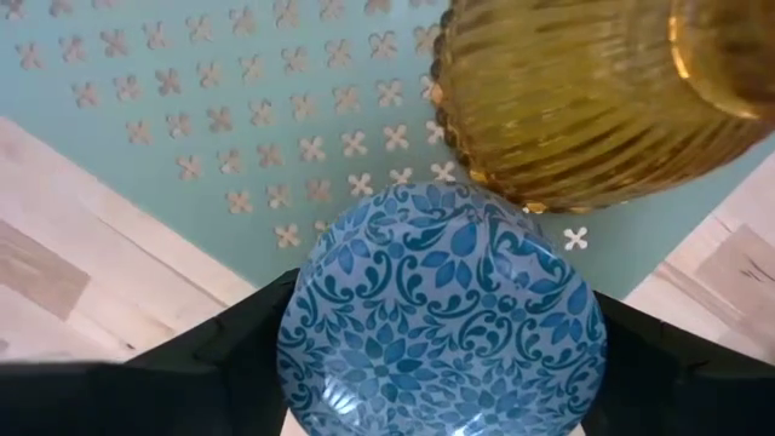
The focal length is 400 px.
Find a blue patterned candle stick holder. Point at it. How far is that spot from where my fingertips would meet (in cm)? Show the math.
Where the fingertips would meet: pixel (426, 287), depth ~ 10.9 cm
Blue patterned candle stick holder: pixel (442, 340), depth ~ 6.6 cm
Forward = object depth - fingertip depth = 6.6 - 10.9 = -4.3 cm
Right of the fingertips ~ -0.1 cm
Down from the fingertips ~ 0.2 cm
Straight-line distance = sqrt(forward**2 + right**2 + down**2) = sqrt((-4.3)**2 + (-0.1)**2 + 0.2**2) = 4.3 cm
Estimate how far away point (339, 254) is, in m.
0.07
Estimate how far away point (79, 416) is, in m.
0.04
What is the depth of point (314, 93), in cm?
10.2
